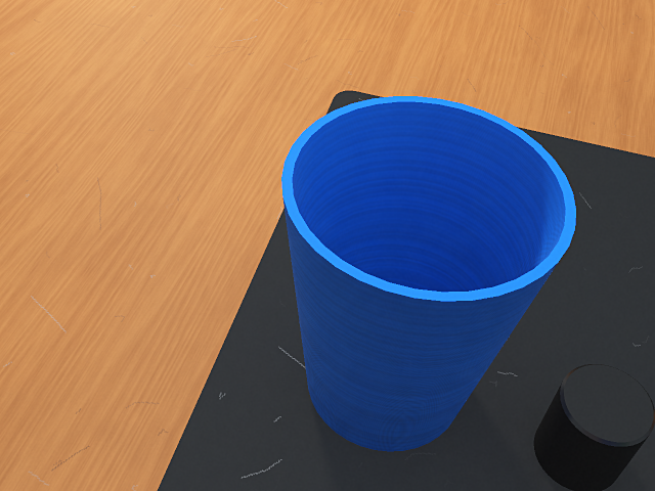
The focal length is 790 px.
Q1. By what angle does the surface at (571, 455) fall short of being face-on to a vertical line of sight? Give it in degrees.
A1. 90 deg

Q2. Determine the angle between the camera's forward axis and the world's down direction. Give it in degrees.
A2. 43 deg

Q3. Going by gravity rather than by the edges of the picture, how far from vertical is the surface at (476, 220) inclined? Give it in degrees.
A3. 7 deg

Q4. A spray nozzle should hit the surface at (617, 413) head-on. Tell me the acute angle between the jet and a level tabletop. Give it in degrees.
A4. 90 deg

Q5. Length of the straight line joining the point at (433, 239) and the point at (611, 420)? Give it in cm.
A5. 8.5 cm

